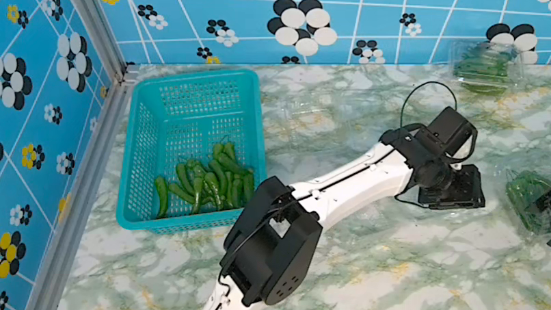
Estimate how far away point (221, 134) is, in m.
1.109
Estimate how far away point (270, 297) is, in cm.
57.4
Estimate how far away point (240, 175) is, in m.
0.997
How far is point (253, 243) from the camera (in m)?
0.593
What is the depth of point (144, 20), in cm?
116.2
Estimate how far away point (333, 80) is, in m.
1.203
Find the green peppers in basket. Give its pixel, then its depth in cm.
(195, 183), 96.8 cm
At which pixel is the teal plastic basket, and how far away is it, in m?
(190, 133), 1.112 m
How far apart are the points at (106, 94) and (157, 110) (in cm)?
24.1
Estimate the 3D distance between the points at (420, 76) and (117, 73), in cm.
74.7
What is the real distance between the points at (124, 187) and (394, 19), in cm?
68.0
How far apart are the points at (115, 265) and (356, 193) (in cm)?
54.8
